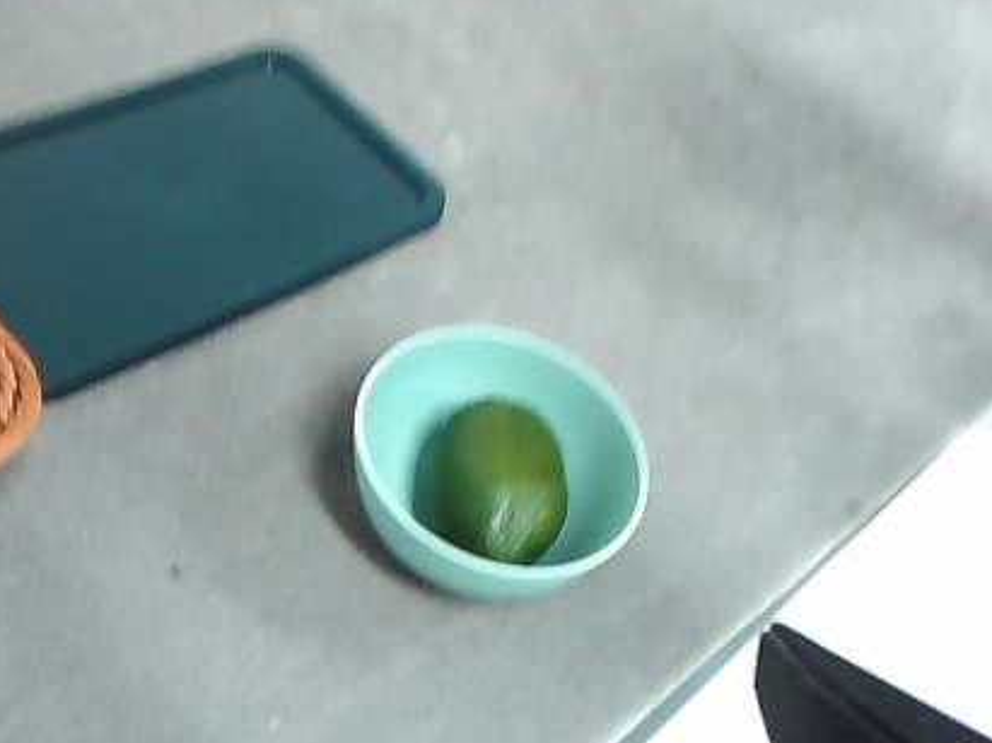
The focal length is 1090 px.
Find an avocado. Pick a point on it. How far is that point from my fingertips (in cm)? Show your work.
Where the fingertips would meet: at (364, 659), depth ≈ 12.3 cm
Avocado: at (500, 481), depth ≈ 43.6 cm
Ahead = object depth - fingertip depth = 43.6 - 12.3 = 31.3 cm
Right of the fingertips ≈ 5.7 cm
Down from the fingertips ≈ 0.4 cm
Distance = √(ahead² + right² + down²) = √(31.3² + 5.7² + 0.4²) = 31.8 cm
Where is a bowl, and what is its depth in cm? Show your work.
Position in the image: (609, 449)
Edges: (356, 471), (642, 449)
Apparent size = √((642 - 356)² + (471 - 449)²) = 287 px
Actual size ≈ 12.1 cm
Distance = focal length · actual size / apparent size = 1090 · 12.1 / 287 = 46.0 cm
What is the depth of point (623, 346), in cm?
55.8
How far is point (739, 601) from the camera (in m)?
0.474
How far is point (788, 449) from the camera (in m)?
0.535
